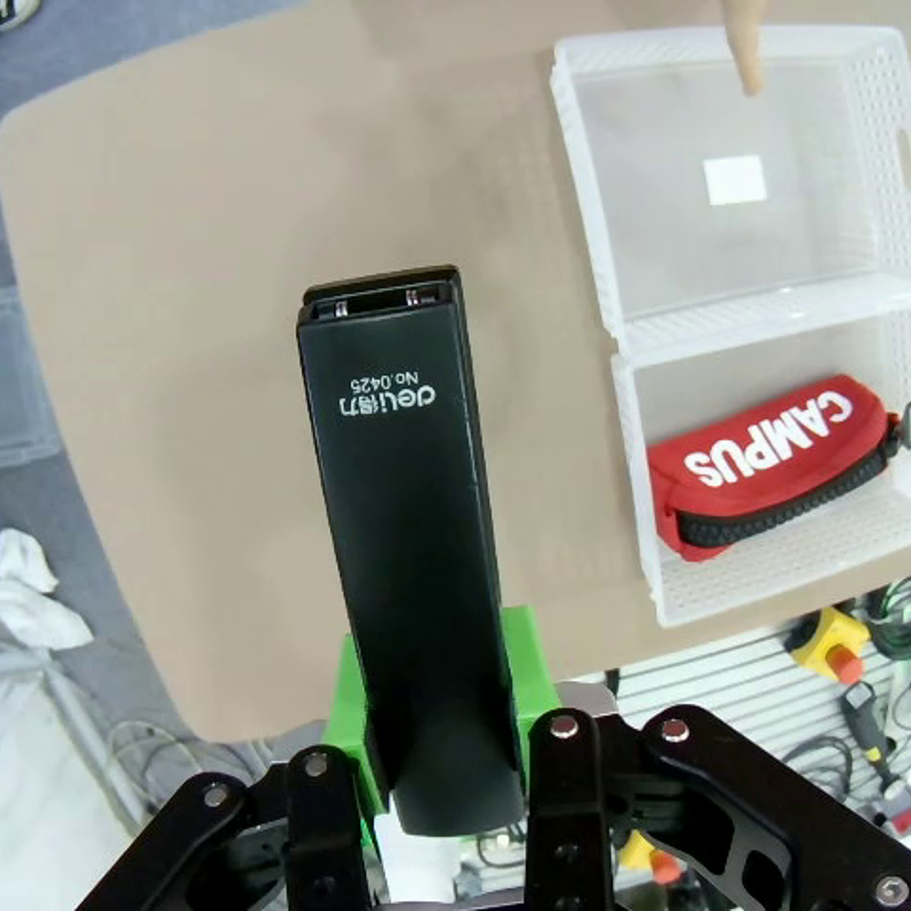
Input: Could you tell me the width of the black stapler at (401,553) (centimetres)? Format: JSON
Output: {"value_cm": 2.7}
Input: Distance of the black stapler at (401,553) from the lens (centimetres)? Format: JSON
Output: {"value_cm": 11.6}
